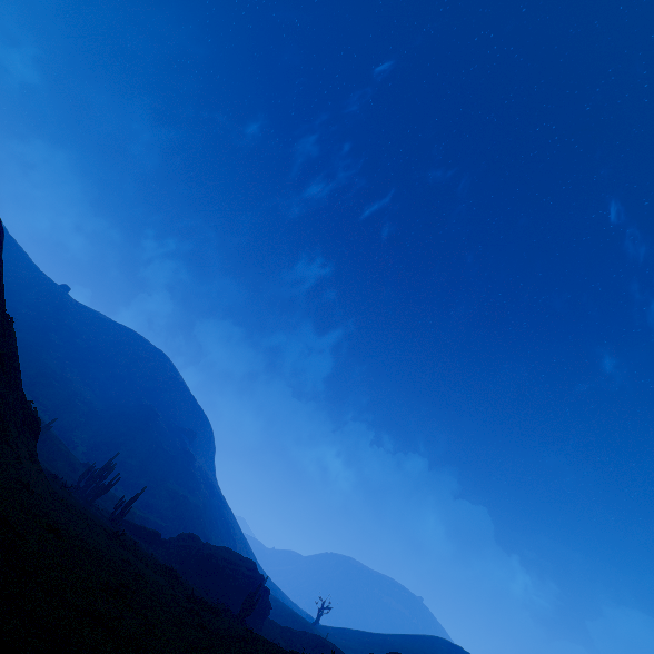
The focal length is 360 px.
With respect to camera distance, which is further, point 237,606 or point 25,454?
point 237,606

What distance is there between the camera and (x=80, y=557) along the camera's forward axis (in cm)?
966

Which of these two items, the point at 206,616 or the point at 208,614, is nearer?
the point at 206,616

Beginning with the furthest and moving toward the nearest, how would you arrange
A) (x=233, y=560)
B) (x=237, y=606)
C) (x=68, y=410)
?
(x=68, y=410)
(x=233, y=560)
(x=237, y=606)

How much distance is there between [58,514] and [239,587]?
33.7 meters

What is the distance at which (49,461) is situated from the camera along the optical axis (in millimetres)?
50043

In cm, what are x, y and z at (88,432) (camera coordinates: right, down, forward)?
(-4956, 2187, 7515)

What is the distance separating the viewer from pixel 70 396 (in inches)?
3084

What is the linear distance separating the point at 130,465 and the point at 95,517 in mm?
56843

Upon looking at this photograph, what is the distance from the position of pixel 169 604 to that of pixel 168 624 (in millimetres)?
3344

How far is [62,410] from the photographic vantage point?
7348 cm

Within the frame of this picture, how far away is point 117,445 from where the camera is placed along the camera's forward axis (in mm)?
76613

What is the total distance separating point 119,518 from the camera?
34382 mm

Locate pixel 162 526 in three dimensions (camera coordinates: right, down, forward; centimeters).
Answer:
(-3040, 3711, 6683)

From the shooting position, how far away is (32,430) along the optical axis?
19705mm

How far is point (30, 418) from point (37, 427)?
0.89 m

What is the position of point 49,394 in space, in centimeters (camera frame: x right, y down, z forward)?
(-5645, 1369, 7373)

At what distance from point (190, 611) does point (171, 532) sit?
64644 mm

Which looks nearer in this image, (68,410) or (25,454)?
(25,454)

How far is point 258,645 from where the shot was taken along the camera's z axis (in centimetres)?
1404

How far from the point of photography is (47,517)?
38.4 ft

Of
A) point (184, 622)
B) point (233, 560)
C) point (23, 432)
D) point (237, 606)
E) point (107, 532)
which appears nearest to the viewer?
point (184, 622)

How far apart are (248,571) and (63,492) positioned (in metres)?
25.2
